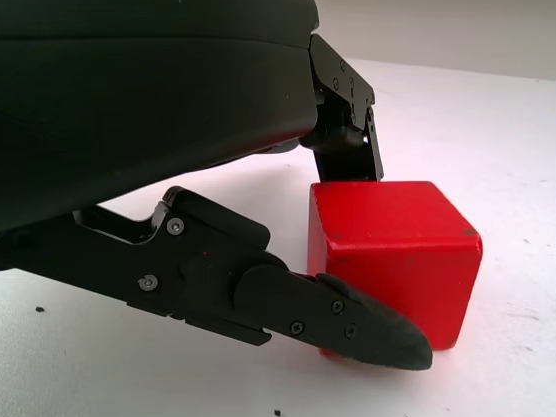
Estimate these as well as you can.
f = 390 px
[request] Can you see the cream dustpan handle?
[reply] No.
[request] If you stretched a string from the point at (68, 391) straight to the point at (217, 349), how long would it be (centimetres)? No need to be exact. Spell it out.
[reply] Five centimetres.
[request] Point to a red block.
[reply] (393, 250)
[request] How much is the distance from the point at (16, 389) to the point at (255, 280) (centimetres)? No need to be exact. Spell it out.
[reply] Ten centimetres.
